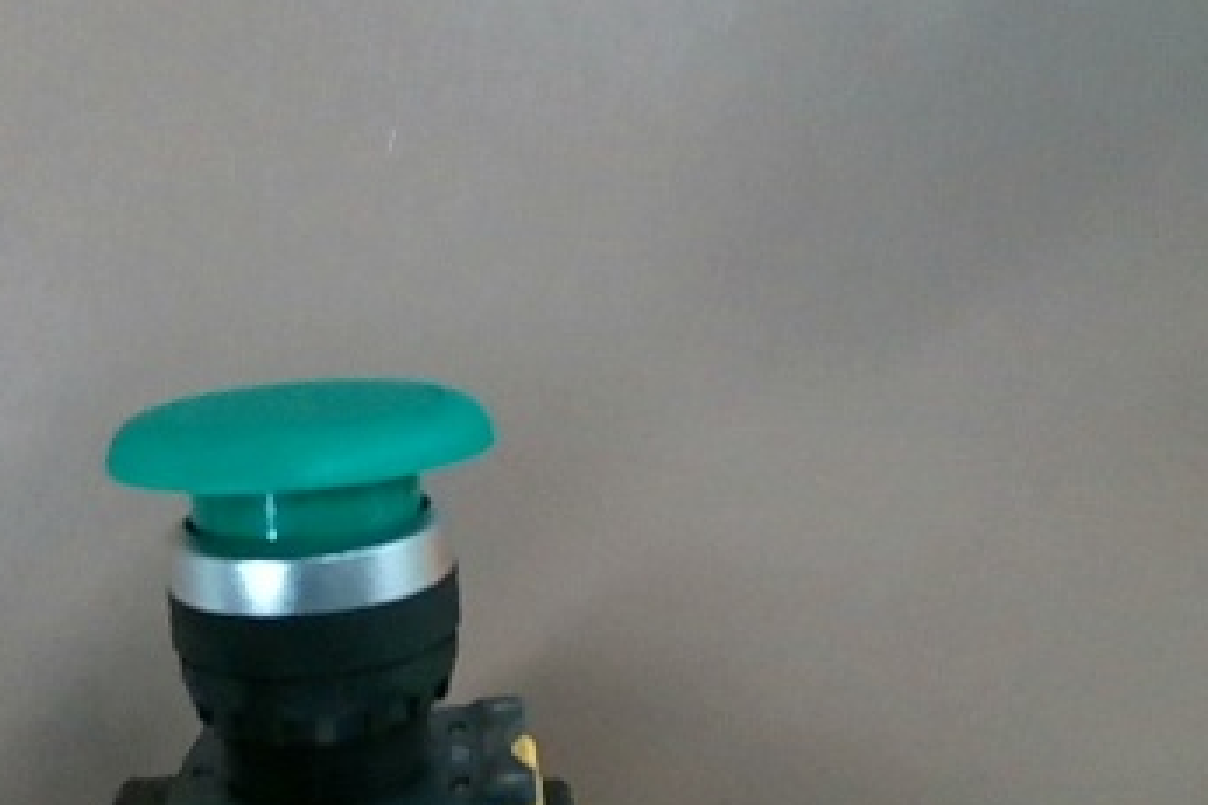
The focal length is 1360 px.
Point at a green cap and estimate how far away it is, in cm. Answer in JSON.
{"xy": [288, 470], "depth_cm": 13.2}
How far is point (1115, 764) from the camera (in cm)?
32.2
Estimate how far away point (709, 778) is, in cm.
32.7
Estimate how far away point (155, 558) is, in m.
0.32
